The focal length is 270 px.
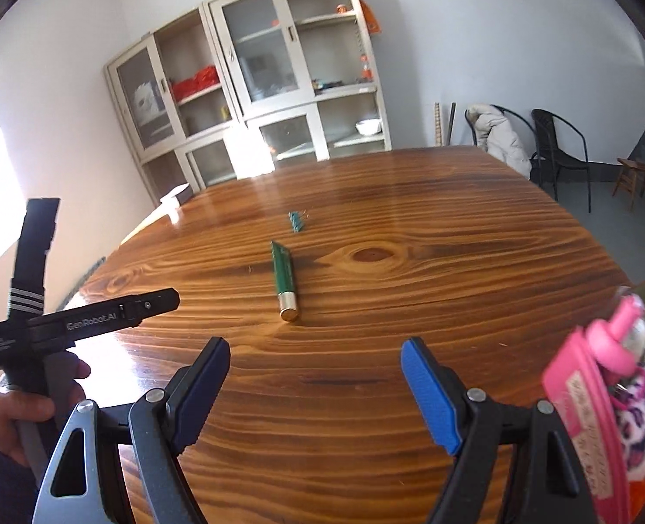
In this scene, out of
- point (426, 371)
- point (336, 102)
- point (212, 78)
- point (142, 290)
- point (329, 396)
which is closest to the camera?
point (426, 371)

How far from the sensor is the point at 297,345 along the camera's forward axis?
8.86 inches

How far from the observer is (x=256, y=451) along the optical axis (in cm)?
15.1

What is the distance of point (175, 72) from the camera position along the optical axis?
1.392 metres

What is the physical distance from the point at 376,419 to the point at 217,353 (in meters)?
0.122

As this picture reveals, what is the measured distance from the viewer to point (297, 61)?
3.902 feet

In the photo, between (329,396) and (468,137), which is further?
(468,137)

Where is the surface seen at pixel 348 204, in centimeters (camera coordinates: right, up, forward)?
(4.3, 9.2, 42.5)

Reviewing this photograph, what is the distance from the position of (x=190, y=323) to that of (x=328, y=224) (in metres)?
0.231

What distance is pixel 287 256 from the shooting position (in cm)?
31.5

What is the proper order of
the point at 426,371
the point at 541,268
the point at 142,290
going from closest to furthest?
the point at 426,371 < the point at 541,268 < the point at 142,290

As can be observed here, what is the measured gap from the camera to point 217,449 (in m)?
0.154

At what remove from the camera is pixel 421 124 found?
5.688ft

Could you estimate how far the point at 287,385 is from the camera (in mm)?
193

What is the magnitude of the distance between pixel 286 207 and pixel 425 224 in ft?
0.816

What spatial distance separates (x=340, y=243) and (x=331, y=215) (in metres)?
0.082

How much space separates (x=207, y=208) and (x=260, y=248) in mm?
298

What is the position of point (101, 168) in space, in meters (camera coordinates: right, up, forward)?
(-1.424, 0.624, 1.224)

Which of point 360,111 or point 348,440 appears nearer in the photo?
point 348,440

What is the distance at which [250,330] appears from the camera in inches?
9.87

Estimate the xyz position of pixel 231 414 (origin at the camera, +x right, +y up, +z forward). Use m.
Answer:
(-0.070, -0.120, 0.178)

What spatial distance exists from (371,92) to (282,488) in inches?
66.62

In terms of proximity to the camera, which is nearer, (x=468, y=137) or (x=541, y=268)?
(x=541, y=268)
